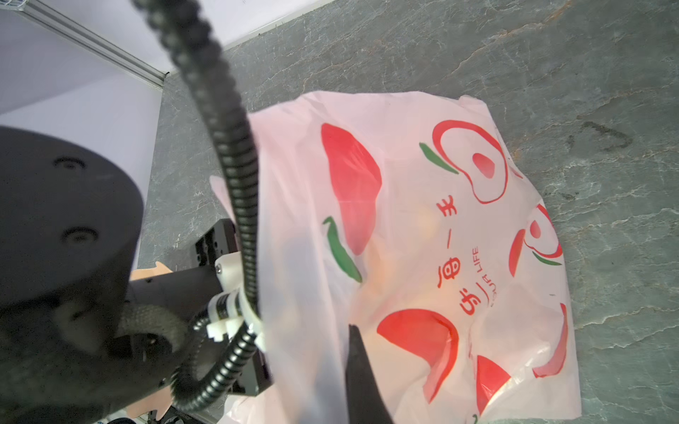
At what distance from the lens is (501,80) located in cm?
29.4

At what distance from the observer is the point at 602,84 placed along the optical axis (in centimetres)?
25.2

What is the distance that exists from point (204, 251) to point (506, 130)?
33.9 cm

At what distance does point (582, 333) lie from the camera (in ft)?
0.766

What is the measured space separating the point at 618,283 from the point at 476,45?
29.4 centimetres

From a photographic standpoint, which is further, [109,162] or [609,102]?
[609,102]

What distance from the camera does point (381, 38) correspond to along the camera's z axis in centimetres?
37.6

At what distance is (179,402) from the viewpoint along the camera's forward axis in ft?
0.400

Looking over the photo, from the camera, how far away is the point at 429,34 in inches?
13.48

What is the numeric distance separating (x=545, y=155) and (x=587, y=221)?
7.5 centimetres

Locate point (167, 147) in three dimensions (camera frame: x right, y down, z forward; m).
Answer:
(-0.454, -0.140, 0.616)

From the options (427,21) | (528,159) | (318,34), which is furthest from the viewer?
(318,34)

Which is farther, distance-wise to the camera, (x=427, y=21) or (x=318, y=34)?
(x=318, y=34)

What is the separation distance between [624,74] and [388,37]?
0.279 m

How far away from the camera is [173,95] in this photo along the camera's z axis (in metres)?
0.639

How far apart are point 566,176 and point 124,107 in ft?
3.084

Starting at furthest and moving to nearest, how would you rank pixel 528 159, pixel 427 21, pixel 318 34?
1. pixel 318 34
2. pixel 427 21
3. pixel 528 159

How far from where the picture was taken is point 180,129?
1.966ft

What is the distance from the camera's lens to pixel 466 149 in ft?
0.541

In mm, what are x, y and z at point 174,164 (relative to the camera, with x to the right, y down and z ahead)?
(-418, -93, 590)

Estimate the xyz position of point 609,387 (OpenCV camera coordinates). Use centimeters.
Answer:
(24.8, 15.9, 22.2)

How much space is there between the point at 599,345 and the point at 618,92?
0.239 meters
